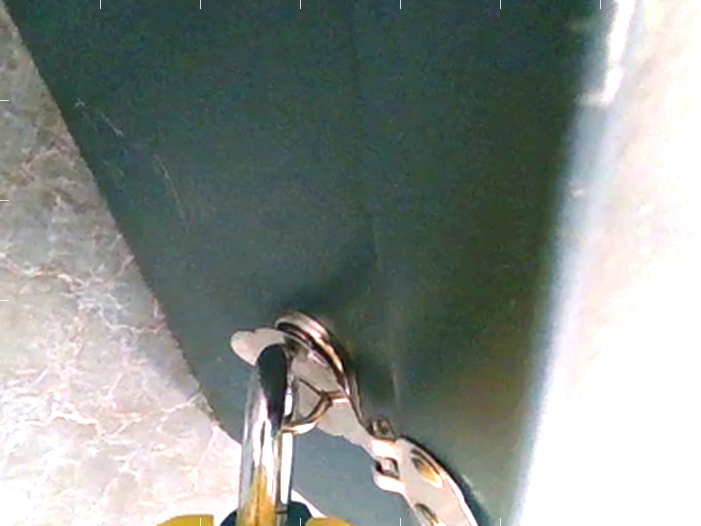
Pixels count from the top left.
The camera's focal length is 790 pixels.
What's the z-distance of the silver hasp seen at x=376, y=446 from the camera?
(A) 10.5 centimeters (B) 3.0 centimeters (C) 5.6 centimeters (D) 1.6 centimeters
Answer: A
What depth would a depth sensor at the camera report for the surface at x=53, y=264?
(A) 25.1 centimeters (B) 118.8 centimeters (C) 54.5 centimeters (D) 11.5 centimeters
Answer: D
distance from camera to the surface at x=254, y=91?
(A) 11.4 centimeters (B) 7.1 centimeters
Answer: B
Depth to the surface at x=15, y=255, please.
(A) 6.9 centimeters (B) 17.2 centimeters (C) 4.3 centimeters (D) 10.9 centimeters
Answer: D
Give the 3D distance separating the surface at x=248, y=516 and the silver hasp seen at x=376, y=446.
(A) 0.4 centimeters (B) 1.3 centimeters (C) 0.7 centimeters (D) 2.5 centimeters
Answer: D
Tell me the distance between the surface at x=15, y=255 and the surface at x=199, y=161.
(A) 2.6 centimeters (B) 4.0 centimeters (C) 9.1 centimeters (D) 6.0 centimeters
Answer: B
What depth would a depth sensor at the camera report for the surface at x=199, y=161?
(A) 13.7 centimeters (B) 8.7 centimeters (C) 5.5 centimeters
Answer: B
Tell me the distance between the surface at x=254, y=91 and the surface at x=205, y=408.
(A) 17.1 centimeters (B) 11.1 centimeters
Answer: B
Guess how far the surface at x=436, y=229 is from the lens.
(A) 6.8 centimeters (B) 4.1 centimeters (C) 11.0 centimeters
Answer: A
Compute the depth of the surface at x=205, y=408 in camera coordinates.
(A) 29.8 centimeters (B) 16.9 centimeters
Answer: B
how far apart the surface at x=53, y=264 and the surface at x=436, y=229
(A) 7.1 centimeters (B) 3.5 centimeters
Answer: A
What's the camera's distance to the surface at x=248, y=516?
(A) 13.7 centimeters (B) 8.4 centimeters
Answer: B
